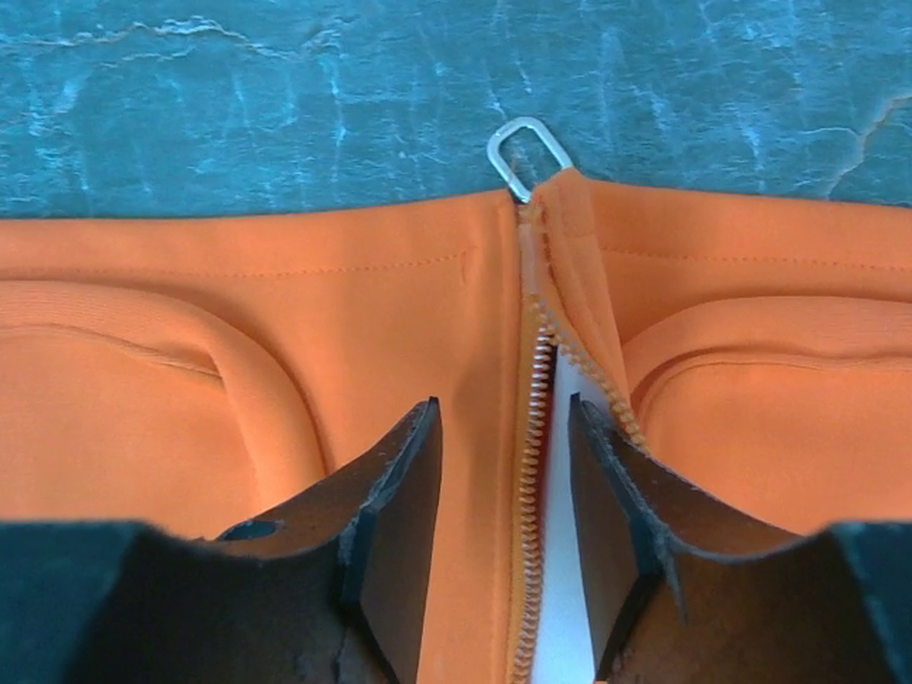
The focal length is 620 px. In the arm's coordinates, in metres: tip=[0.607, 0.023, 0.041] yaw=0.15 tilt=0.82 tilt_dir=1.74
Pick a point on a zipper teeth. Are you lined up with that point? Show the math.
Zipper teeth: pixel (542, 356)
Going straight down, the gripper lands at: (506, 403)
Offset right in the image: about 0.009 m
Offset up in the image: about 0.013 m
Image right, in the arm's axes = (cos(yaw), sin(yaw)) = (cos(0.15), sin(0.15)) = (0.989, 0.149)
Image up, in the arm's axes = (-sin(yaw), cos(yaw)) = (-0.149, 0.989)
Move = offset right * image right + offset up * image up = 0.009 * (0.989, 0.149) + 0.013 * (-0.149, 0.989) = (0.007, 0.014) m
New position = tip + move = (0.607, 0.023) + (0.007, 0.014) = (0.614, 0.037) m
Length of the move = sqrt(0.007^2 + 0.014^2) = 0.016 m
Lined up (within 0.02 m)? 0.016 < 0.02, so yes
